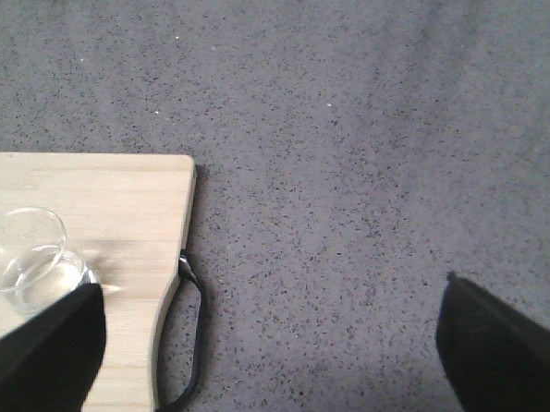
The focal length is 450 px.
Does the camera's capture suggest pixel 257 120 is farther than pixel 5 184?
Yes

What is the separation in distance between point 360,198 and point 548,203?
0.141 meters

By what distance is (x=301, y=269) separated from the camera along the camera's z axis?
31.1cm

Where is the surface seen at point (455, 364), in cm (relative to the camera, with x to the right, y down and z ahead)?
(3.9, 3.5, 10.1)

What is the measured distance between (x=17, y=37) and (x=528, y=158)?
1.636ft

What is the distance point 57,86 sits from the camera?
16.56 inches

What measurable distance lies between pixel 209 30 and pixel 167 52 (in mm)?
53

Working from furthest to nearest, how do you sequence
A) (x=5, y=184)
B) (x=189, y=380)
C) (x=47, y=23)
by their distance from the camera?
(x=47, y=23), (x=5, y=184), (x=189, y=380)

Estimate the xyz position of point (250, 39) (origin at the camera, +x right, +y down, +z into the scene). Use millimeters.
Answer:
(-26, -172, 464)

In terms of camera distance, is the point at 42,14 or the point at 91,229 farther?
the point at 42,14

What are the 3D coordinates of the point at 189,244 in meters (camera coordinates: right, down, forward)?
(-0.061, 0.027, 0.322)

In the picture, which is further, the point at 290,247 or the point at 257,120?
the point at 257,120

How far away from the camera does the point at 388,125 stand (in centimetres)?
39.1

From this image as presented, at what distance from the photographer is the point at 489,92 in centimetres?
41.4

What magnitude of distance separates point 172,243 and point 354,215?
0.133 metres

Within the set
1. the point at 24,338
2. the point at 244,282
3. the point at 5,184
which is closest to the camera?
the point at 24,338

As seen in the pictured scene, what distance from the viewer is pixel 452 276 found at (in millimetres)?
308

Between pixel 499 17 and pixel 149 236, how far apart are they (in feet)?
1.430

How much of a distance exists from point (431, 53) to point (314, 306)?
29.7cm

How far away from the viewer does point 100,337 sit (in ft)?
0.325

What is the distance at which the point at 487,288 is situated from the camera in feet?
0.992

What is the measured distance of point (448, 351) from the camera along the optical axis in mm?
104

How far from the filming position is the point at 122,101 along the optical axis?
16.11 inches
